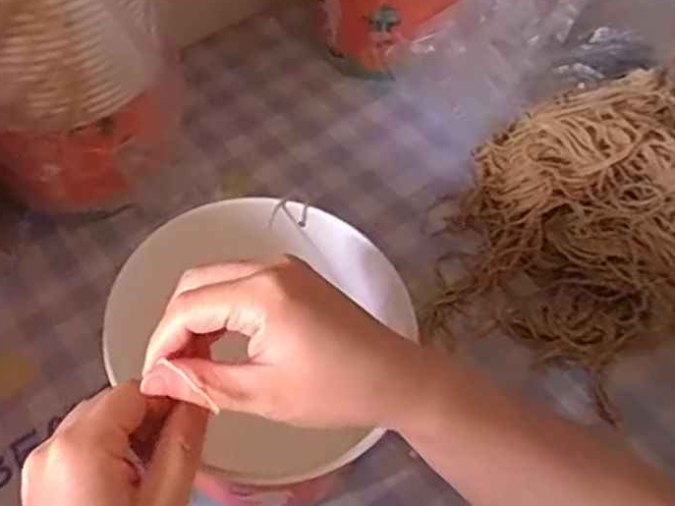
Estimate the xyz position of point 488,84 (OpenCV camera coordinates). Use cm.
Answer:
(12.6, -14.7, 61.6)

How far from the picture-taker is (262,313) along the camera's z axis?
0.910 feet

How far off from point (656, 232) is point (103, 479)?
0.44 m

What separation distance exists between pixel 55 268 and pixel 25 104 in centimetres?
16.6

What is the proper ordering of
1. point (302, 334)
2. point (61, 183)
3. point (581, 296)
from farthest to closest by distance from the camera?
point (581, 296) > point (61, 183) > point (302, 334)

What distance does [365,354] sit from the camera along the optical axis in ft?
0.97

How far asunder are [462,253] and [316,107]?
7.85 inches

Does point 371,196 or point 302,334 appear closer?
point 302,334

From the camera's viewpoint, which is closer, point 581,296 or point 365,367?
point 365,367

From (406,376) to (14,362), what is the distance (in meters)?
0.33

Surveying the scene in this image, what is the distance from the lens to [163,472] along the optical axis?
27.6 cm

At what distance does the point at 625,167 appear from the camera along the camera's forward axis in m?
0.57

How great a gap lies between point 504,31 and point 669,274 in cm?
24.3

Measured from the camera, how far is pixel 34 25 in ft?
1.22

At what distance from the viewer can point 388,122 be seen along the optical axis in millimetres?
652

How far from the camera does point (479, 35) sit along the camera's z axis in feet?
1.91

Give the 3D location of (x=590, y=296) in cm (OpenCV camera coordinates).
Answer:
(17.5, 2.6, 55.5)

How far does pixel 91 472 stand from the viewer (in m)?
0.26

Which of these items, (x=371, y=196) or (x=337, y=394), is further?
(x=371, y=196)

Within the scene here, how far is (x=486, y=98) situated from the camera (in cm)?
61.8

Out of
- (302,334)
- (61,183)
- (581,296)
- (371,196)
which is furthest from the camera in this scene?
(371,196)

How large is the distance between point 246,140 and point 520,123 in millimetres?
239

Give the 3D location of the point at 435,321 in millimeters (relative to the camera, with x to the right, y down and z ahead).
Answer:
(67, 47, 543)
